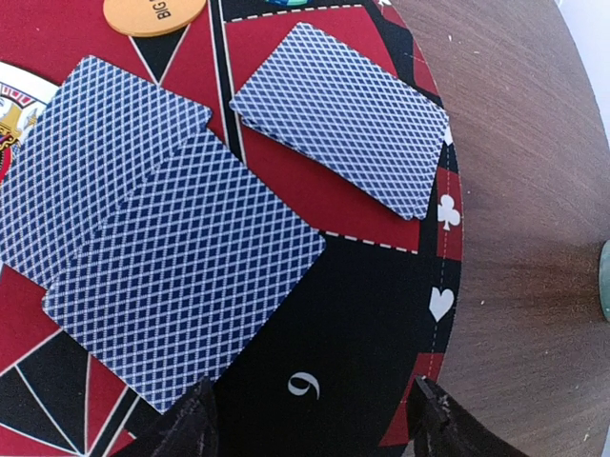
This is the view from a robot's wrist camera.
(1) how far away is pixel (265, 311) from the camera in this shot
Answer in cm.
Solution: 10.6 centimeters
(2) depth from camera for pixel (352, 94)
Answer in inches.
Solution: 5.2 inches
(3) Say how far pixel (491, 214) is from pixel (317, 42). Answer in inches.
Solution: 4.8 inches
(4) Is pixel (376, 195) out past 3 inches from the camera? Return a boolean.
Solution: True
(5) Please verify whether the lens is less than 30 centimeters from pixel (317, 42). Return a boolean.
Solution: True
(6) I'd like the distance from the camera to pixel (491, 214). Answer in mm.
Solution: 151 millimeters
